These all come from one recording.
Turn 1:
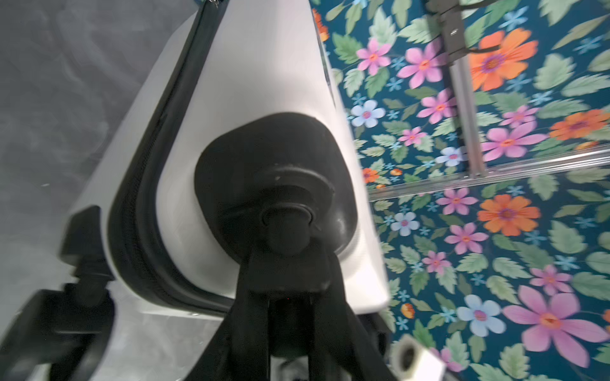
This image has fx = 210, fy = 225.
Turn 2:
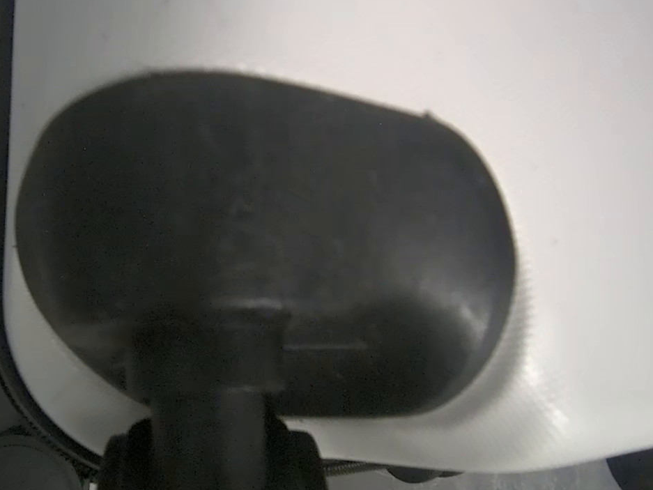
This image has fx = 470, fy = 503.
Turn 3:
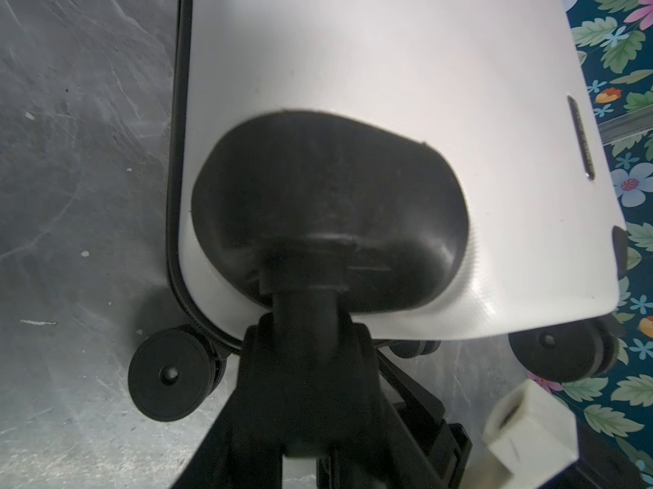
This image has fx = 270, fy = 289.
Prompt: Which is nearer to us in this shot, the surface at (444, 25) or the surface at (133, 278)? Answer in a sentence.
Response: Between the surface at (444, 25) and the surface at (133, 278), the one closer to the camera is the surface at (444, 25).

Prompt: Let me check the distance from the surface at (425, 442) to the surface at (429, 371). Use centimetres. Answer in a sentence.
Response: The segment joining the surface at (425, 442) and the surface at (429, 371) has a length of 36.2 cm.

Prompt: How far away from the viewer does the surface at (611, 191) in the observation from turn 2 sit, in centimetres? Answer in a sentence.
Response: From where the picture was taken, the surface at (611, 191) in the observation from turn 2 is about 11.4 cm away.

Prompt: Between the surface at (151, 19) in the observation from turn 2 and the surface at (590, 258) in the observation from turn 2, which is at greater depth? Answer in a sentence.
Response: Between the surface at (151, 19) in the observation from turn 2 and the surface at (590, 258) in the observation from turn 2, the object deeper in the scene is the surface at (590, 258) in the observation from turn 2.

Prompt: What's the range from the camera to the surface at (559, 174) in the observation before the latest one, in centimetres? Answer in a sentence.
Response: From where the picture was taken, the surface at (559, 174) in the observation before the latest one is about 10.2 cm away.

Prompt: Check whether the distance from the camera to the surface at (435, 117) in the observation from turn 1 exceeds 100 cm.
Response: no

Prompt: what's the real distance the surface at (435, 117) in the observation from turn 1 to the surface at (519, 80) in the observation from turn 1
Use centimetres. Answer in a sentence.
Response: The 3D distance between the surface at (435, 117) in the observation from turn 1 and the surface at (519, 80) in the observation from turn 1 comes to 15.6 cm.

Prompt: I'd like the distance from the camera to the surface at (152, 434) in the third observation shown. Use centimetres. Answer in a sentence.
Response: The scene depth at the surface at (152, 434) in the third observation shown is 20.7 cm.

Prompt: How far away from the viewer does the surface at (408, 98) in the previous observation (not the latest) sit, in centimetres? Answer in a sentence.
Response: Relative to the camera, the surface at (408, 98) in the previous observation (not the latest) sits at a depth of 8.2 cm.

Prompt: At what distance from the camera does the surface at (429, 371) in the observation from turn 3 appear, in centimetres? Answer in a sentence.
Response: Along the camera's viewing axis, the surface at (429, 371) in the observation from turn 3 is 40.6 cm out.

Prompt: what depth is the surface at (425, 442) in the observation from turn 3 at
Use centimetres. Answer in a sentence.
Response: The estimated depth of the surface at (425, 442) in the observation from turn 3 from the camera is 8.4 cm.

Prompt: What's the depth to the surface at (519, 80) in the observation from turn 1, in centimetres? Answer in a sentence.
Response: The surface at (519, 80) in the observation from turn 1 has a depth from the camera of 44.5 cm.

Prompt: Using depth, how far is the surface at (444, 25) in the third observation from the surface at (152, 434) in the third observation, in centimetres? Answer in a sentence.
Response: The vector from the surface at (444, 25) in the third observation to the surface at (152, 434) in the third observation has a length of 30.2 cm.

